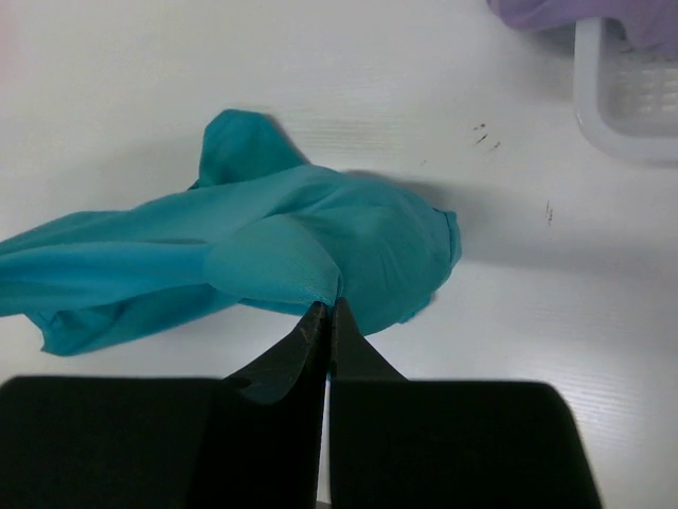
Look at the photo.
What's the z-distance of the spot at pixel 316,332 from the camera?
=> Its depth is about 10.8cm.
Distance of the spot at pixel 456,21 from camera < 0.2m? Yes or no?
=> No
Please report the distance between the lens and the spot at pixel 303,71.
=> About 42.6cm.
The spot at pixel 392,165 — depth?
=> Approximately 40.8cm.
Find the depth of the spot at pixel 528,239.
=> Around 37.7cm.
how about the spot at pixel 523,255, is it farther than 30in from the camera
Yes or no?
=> No
